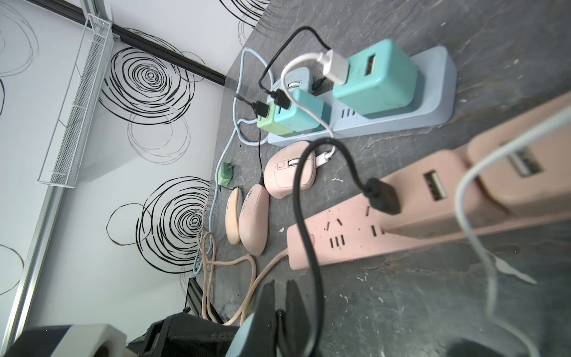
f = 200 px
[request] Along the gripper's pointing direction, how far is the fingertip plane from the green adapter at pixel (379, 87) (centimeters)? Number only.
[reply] 6.6
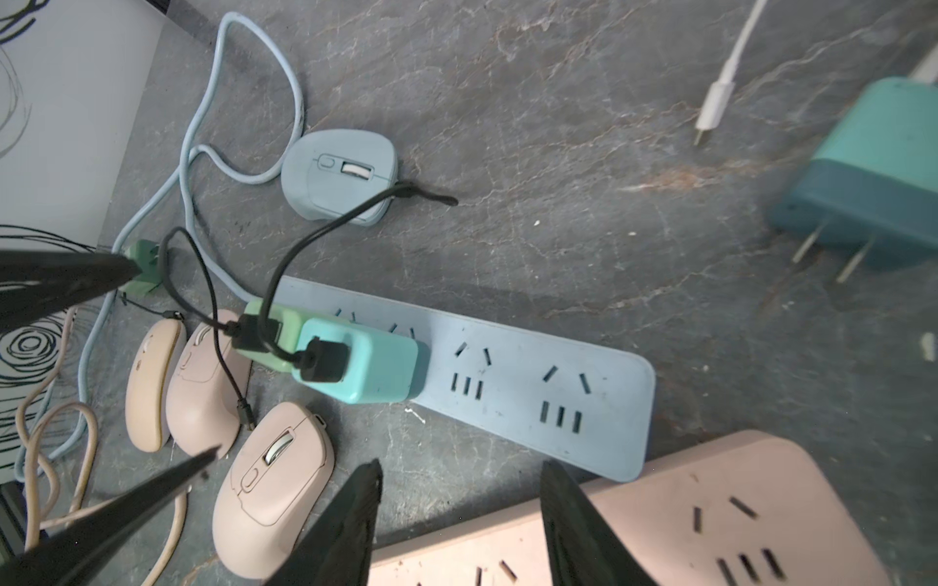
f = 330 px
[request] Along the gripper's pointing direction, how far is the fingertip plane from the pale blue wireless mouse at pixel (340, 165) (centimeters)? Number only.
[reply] 16.0
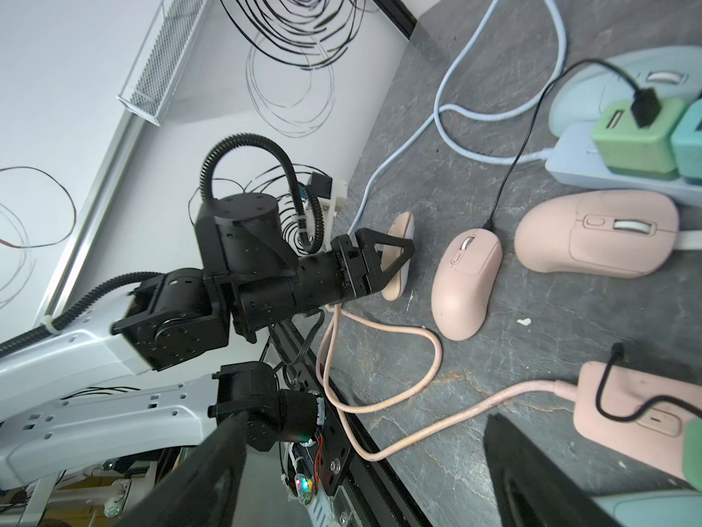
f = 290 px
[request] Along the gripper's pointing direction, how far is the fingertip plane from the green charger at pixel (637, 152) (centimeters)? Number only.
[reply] 12.6
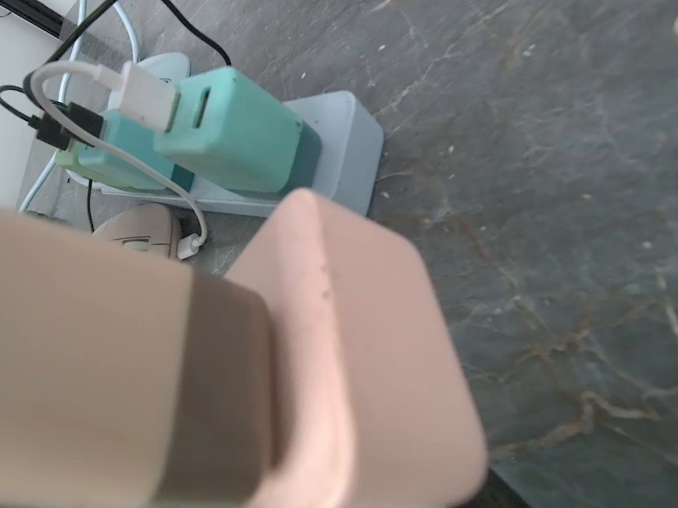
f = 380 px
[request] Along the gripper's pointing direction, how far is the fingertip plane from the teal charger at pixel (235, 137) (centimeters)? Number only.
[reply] 5.2
